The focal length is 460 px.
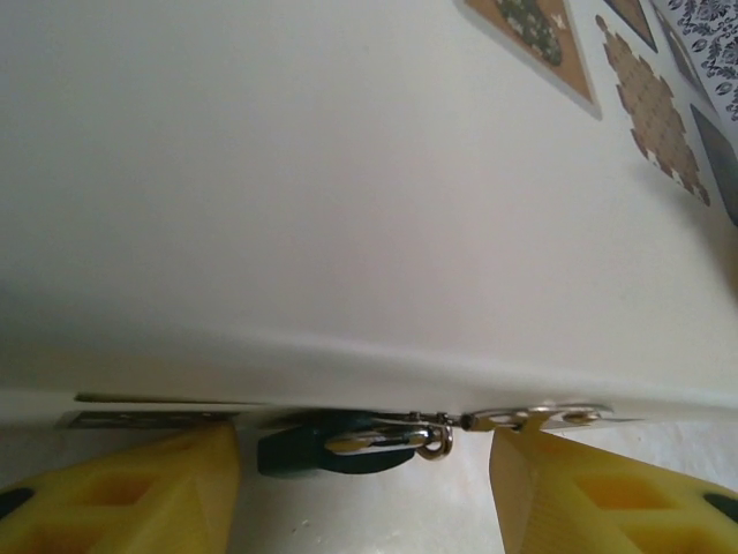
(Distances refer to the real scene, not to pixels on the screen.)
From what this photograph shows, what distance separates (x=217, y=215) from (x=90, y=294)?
1.3 centimetres

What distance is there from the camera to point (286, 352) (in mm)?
46

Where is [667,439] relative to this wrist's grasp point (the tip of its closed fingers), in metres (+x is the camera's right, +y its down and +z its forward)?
(0.157, 0.047, 0.138)

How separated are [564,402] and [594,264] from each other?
0.073 ft

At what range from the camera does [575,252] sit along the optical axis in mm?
69

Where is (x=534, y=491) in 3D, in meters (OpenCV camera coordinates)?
(0.028, 0.034, 0.072)

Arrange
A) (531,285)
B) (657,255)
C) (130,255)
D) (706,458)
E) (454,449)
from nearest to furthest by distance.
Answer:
(130,255)
(531,285)
(657,255)
(454,449)
(706,458)

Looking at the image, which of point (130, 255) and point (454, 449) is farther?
point (454, 449)

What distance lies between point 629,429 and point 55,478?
0.752 feet

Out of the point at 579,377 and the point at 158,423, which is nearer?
the point at 579,377

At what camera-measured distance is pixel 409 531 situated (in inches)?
4.91

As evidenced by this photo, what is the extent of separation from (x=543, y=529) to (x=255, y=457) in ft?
0.215

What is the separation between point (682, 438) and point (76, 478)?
28.3cm

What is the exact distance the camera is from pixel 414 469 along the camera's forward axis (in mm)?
133

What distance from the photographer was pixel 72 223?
0.039m

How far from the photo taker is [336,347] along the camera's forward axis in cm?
4.8

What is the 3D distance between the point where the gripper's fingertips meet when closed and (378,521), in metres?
0.040

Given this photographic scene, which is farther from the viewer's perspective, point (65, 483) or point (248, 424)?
point (248, 424)

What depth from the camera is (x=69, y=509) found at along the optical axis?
60 mm

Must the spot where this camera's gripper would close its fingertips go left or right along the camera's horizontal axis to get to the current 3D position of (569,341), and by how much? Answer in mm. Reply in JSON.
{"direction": "right", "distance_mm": 28}

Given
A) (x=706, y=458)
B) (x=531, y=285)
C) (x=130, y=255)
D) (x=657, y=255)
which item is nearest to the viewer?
(x=130, y=255)

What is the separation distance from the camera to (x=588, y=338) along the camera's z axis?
66 millimetres

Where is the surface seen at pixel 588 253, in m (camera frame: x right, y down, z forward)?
(0.036, -0.004, 0.071)

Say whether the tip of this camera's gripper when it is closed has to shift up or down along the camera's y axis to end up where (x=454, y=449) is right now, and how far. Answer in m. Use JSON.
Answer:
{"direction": "down", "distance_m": 0.020}

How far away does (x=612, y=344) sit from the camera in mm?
68

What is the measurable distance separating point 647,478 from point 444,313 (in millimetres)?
45

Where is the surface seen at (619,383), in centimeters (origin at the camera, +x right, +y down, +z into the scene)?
(3.9, 1.5, 6.7)
